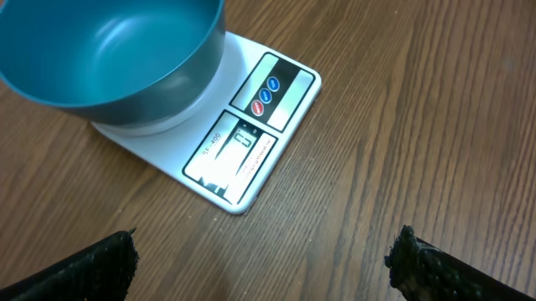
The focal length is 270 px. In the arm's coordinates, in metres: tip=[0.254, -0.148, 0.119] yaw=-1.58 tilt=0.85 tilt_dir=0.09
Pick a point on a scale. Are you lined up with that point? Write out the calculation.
Scale: at (216, 145)
Where the gripper would land if lowered straight down: (285, 256)
Error right in the picture ≈ -0.057 m
Error up in the picture ≈ 0.087 m
Picture right, in the arm's axes = (cos(yaw), sin(yaw)) = (cos(-1.58), sin(-1.58)) = (-0.009, -1.000)
Picture up, in the arm's axes = (-sin(yaw), cos(yaw)) = (1.000, -0.009)
Move = error right × picture right + error up × picture up = -0.057 × (-0.009, -1.000) + 0.087 × (1.000, -0.009) = (0.088, 0.056) m
Goal = tip + move = (0.254, -0.148) + (0.088, 0.056) = (0.342, -0.092) m
Distance to move = √(0.088² + 0.056²) = 0.104 m
Lined up (within 0.02 m)? 0.104 ≥ 0.02, so no
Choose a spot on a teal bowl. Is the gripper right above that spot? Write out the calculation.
Teal bowl: at (112, 61)
Where the gripper would land if lowered straight down: (285, 256)
Error right in the picture ≈ -0.161 m
Error up in the picture ≈ 0.171 m
Picture right, in the arm's axes = (cos(yaw), sin(yaw)) = (cos(-1.58), sin(-1.58)) = (-0.009, -1.000)
Picture up, in the arm's axes = (-sin(yaw), cos(yaw)) = (1.000, -0.009)
Move = error right × picture right + error up × picture up = -0.161 × (-0.009, -1.000) + 0.171 × (1.000, -0.009) = (0.172, 0.159) m
Goal = tip + move = (0.254, -0.148) + (0.172, 0.159) = (0.426, 0.011) m
Distance to move = √(0.172² + 0.159²) = 0.234 m
Lined up (within 0.02 m)? 0.234 ≥ 0.02, so no
